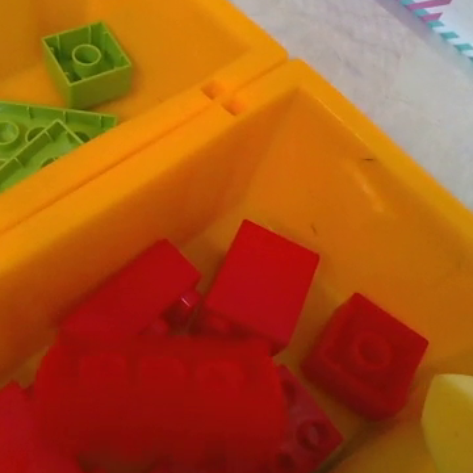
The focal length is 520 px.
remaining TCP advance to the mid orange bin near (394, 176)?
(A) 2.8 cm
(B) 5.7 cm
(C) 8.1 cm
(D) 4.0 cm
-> C
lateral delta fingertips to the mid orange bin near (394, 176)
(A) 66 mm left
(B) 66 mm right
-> B
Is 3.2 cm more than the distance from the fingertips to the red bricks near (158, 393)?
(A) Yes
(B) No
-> B
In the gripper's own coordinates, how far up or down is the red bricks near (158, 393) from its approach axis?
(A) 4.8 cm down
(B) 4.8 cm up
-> A
